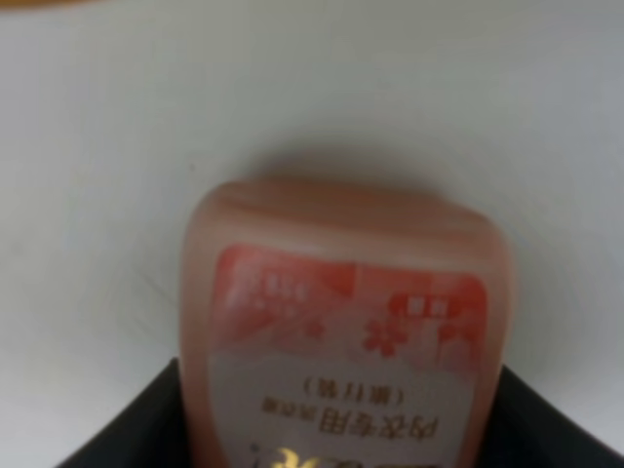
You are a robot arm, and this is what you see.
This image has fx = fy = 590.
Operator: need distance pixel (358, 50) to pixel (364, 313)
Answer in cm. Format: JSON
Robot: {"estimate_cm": 5.6}
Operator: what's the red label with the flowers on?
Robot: a pinkish-orange container
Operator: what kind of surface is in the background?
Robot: it's a plain, pale grey-white surface.
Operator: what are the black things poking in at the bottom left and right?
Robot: probably the gripper's fingers
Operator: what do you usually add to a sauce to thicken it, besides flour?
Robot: cornstarch
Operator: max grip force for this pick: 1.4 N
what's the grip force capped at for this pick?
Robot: 1.4 N
